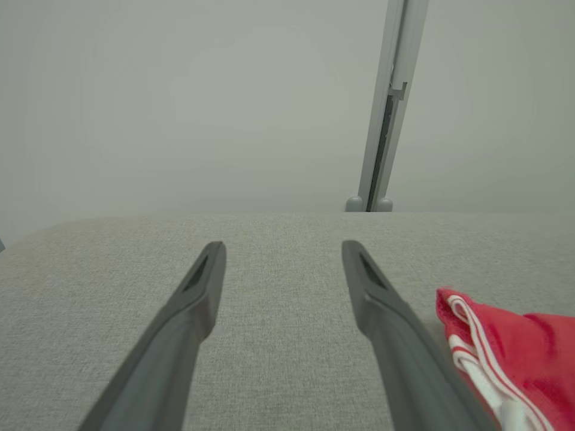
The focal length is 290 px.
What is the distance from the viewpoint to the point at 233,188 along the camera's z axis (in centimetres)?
72.8

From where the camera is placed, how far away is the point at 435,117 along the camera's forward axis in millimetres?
642

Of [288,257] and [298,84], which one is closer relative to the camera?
[288,257]

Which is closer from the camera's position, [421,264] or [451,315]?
[451,315]

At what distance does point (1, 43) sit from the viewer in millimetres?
558

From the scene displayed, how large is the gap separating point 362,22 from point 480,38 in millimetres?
238

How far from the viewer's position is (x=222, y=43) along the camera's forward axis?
578 millimetres

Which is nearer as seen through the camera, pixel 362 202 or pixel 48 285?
pixel 48 285

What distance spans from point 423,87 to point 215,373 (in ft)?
2.156

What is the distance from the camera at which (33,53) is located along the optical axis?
1.873 ft

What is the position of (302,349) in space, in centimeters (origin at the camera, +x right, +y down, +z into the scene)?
(1.1, 9.8, 20.7)

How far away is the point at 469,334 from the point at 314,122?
0.558 m

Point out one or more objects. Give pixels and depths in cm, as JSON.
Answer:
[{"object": "grey post", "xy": [387, 120], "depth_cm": 66.4}, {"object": "garment", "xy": [566, 352], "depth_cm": 16.4}]

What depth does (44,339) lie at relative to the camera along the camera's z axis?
0.708ft

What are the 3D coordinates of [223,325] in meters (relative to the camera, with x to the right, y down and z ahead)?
(-0.050, 0.086, 0.225)

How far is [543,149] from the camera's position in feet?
2.202

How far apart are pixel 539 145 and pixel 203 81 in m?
0.779

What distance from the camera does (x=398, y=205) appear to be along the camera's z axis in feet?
2.434
